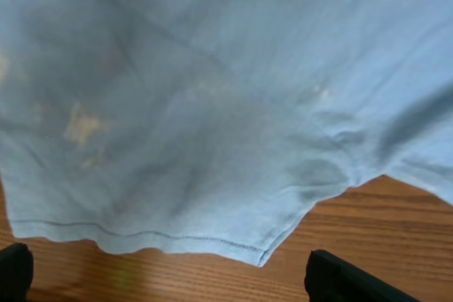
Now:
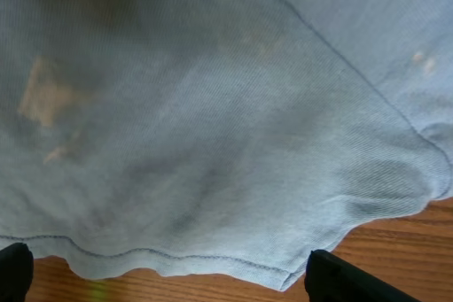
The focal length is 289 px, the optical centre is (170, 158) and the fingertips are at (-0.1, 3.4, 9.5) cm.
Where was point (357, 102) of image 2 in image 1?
[284, 120]
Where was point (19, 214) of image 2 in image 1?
[63, 206]
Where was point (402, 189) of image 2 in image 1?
[327, 179]
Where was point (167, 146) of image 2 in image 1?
[161, 154]
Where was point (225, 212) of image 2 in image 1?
[207, 202]
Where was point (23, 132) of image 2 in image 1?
[67, 149]
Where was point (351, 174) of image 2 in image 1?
[294, 170]
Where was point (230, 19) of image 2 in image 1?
[191, 74]
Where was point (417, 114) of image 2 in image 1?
[327, 126]
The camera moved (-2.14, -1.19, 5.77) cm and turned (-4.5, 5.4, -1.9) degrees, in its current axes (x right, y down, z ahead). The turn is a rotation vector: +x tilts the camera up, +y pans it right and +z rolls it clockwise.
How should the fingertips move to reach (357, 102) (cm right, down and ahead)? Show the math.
In image 1: (284, 120)
Lens distortion: small
Without the rotation = (284, 120) rotated by (4.5, -5.4, 1.9) degrees = (256, 102)
Parallax in x = 256 - 357 = -101 px
Pixels from centre = 256 - 170 = 86 px
Depth = (focal length * move right - pixels from centre * move ahead) / parallax = (289 * (-2.14) - 86 * 5.77) / (-101) = (-618.46 - 496.22) / (-101) = -1114.68 / (-101) = 11.0 cm
Right of the camera = (x - centre x) * depth / focal length = (357 - 170) * 11.0 / 289 = 7.1 cm
Down from the camera = (y - centre y) * depth / focal length = (102 - 158) * 11.0 / 289 = -2.1 cm
Offset = (right, down, depth) - fingertips = (7.1, -2.1, 11.0) - (-0.1, 3.4, 9.5) = (7.2, -5.5, 1.5) cm
Is that point where the fingertips would close? no
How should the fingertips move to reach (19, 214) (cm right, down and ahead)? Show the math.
In image 1: (63, 206)
Lens distortion: small
Without the rotation = (63, 206) rotated by (4.5, -5.4, 1.9) degrees = (31, 180)
Parallax in y = 180 - 214 = -34 px
Pixels from centre = 180 - 158 = 22 px
Depth = (focal length * move down - pixels from centre * move ahead) / parallax = (289 * (-1.19) - 22 * 5.77) / (-34) = (-343.91 - 126.94) / (-34) = -470.85 / (-34) = 13.8 cm
Right of the camera = (x - centre x) * depth / focal length = (19 - 170) * 13.8 / 289 = -7.2 cm
Down from the camera = (y - centre y) * depth / focal length = (214 - 158) * 13.8 / 289 = 2.7 cm
Offset = (right, down, depth) - fingertips = (-7.2, 2.7, 13.8) - (-0.1, 3.4, 9.5) = (-7.1, -0.7, 4.3) cm
Is that point where the fingertips would close? no
